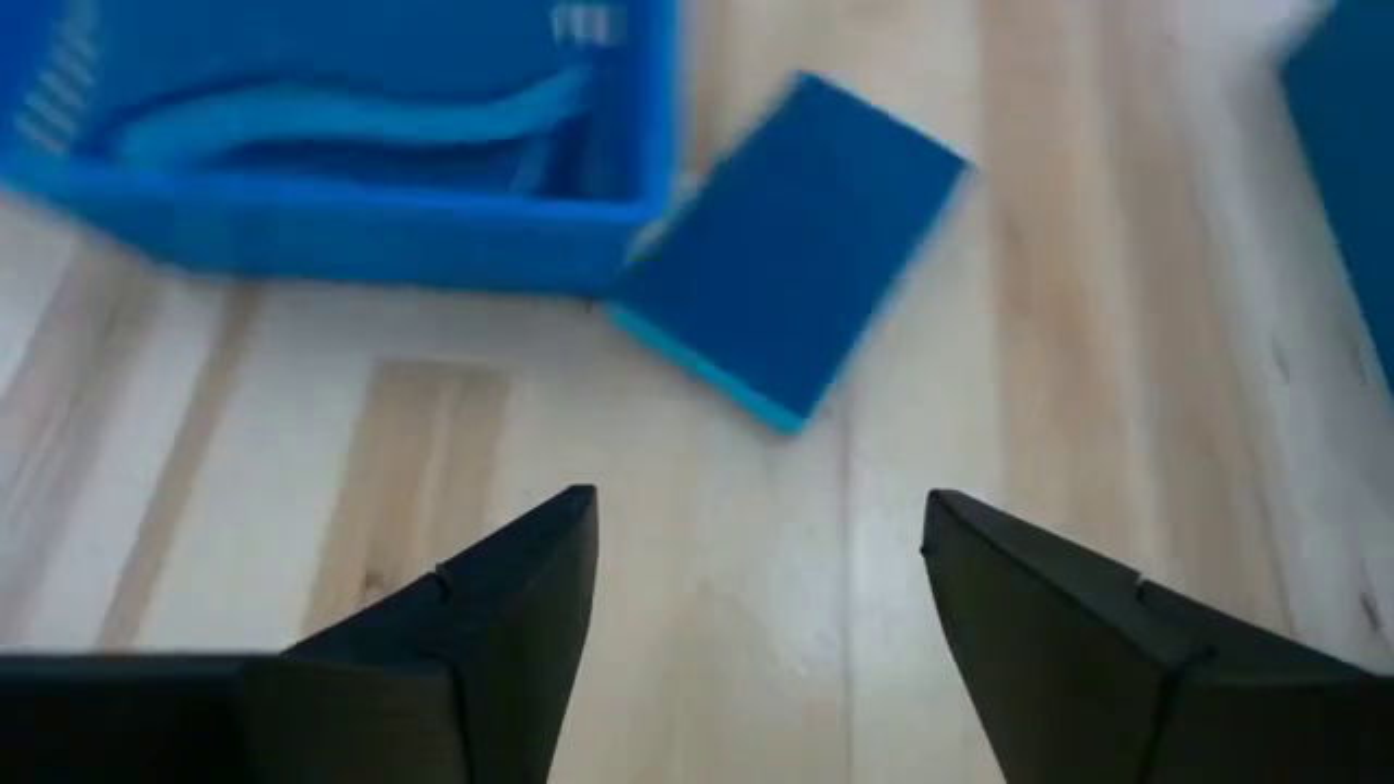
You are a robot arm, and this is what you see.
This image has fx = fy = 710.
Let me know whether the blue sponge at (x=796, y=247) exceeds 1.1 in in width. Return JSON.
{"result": true}

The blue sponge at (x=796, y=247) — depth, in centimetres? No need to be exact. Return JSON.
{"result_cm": 21}

